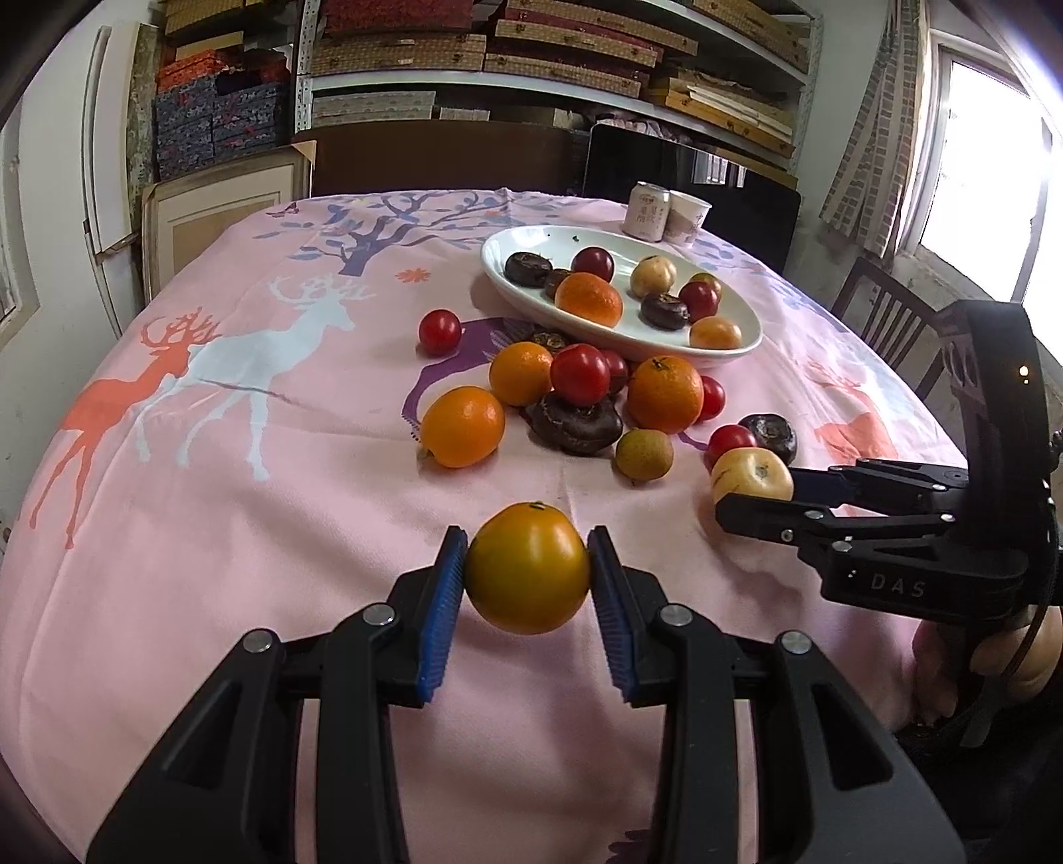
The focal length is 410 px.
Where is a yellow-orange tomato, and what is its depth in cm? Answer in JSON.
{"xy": [527, 577], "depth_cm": 10.1}
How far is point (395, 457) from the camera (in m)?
0.19
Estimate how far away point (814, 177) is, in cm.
117.1
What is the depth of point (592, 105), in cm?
108.1
